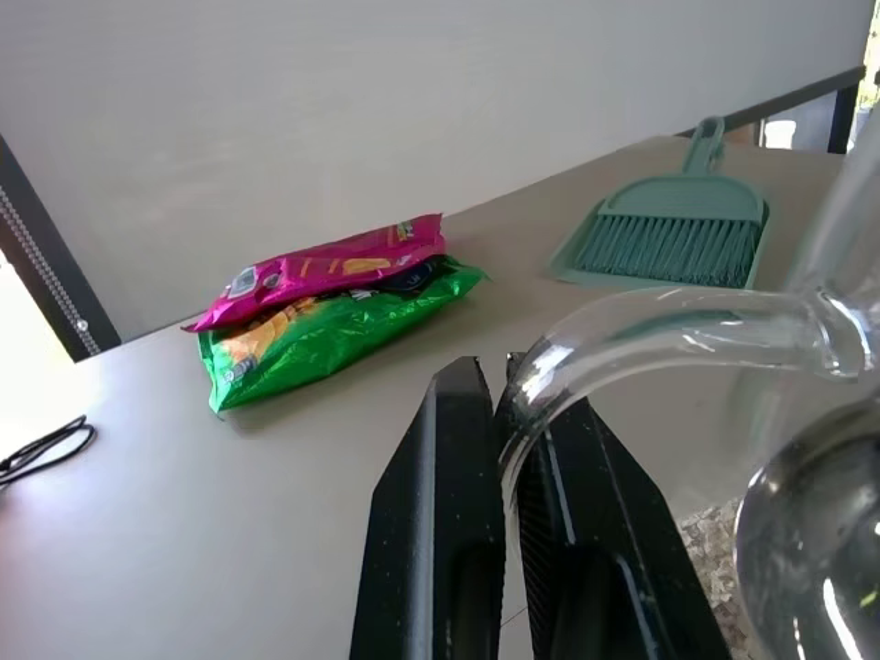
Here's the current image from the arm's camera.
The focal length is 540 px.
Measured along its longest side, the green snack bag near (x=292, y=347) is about 19 cm.
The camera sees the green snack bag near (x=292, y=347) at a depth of 35 cm.
